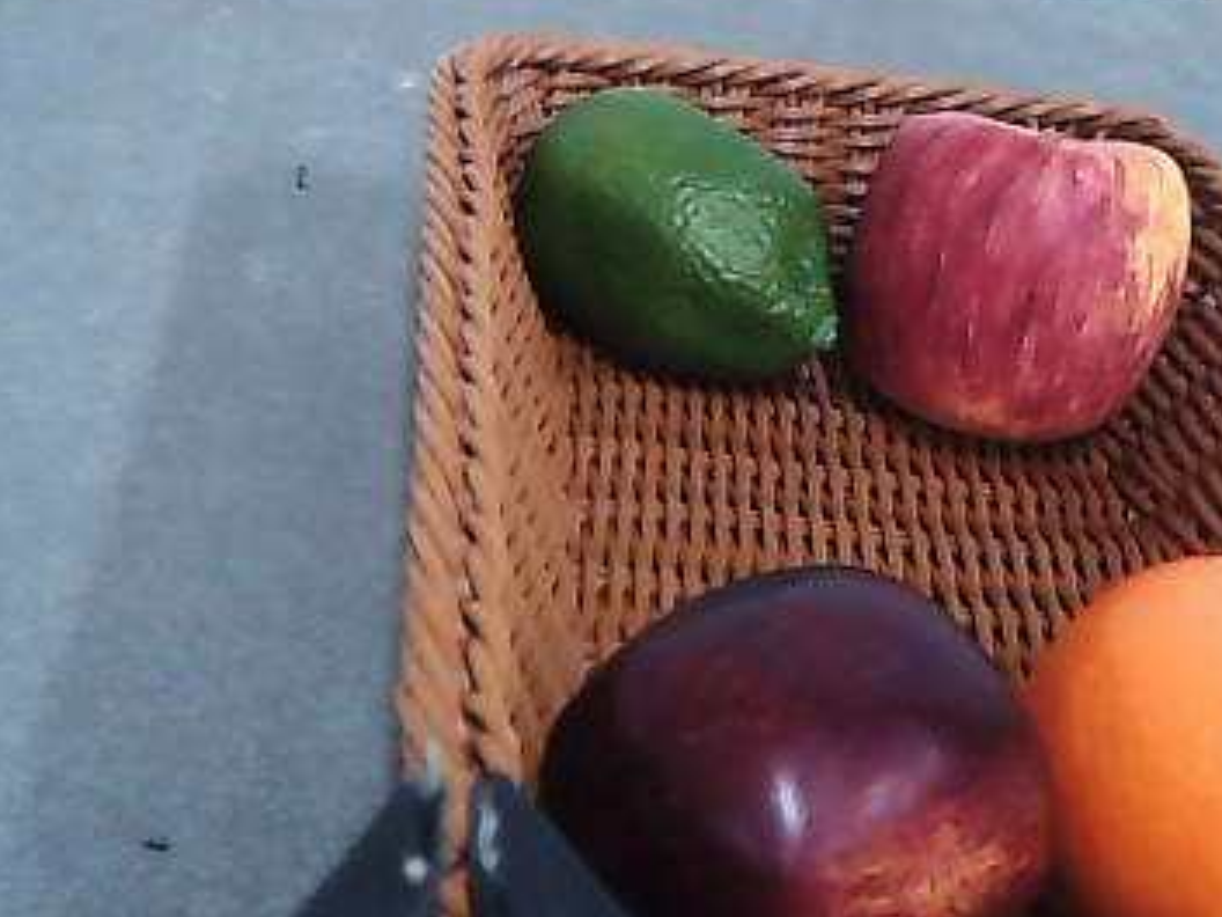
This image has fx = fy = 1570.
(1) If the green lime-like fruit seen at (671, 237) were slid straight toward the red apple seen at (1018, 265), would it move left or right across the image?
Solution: right
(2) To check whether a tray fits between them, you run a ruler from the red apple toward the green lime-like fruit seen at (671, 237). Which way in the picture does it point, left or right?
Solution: left
